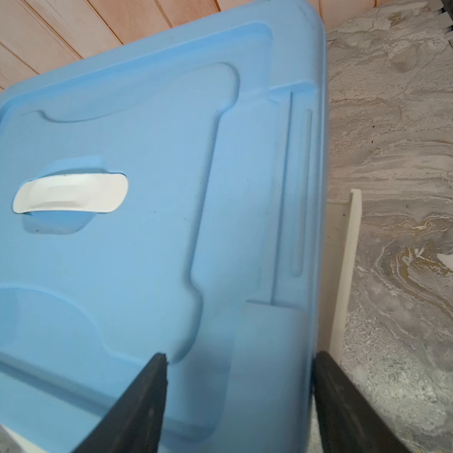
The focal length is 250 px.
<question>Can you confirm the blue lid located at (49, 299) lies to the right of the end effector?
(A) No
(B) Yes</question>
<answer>A</answer>
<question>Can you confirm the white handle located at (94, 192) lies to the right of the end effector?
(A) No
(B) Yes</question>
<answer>A</answer>
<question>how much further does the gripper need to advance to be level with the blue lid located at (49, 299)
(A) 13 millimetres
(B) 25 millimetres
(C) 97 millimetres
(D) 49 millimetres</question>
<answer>D</answer>
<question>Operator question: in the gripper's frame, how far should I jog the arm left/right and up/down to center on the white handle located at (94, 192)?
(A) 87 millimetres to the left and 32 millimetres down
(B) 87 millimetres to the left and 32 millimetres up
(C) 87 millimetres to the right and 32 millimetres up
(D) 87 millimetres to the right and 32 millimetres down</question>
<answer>B</answer>
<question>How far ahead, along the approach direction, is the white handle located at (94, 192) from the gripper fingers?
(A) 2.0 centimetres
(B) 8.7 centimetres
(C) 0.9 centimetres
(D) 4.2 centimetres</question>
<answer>B</answer>
